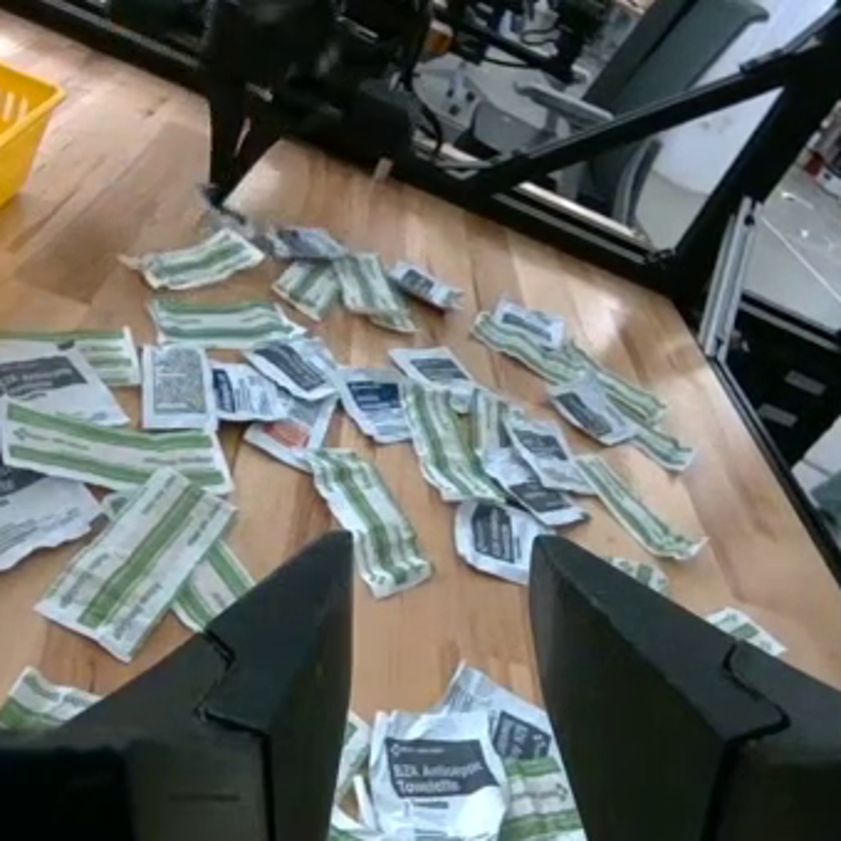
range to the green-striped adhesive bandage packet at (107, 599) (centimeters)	26.7
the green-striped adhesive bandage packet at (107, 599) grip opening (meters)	0.034
